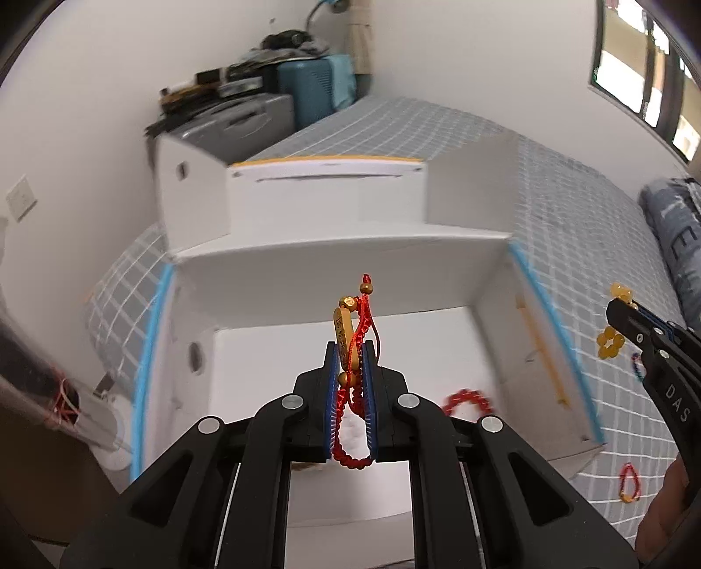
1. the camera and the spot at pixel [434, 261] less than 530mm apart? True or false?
True.
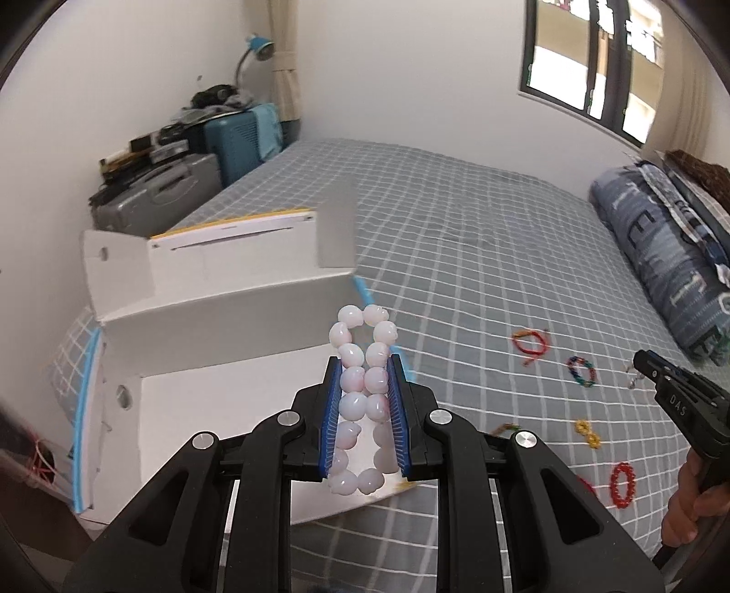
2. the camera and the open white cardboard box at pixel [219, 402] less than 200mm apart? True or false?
False.
